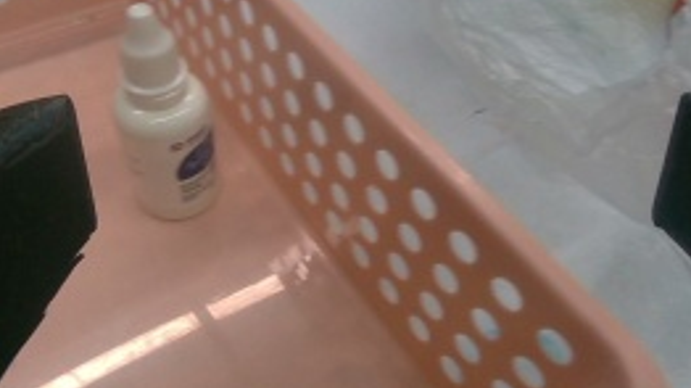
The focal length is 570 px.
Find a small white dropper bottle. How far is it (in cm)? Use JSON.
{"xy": [162, 130], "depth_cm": 17.8}
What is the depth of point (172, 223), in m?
0.212
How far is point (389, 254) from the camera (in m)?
0.172
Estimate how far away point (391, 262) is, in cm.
17.2
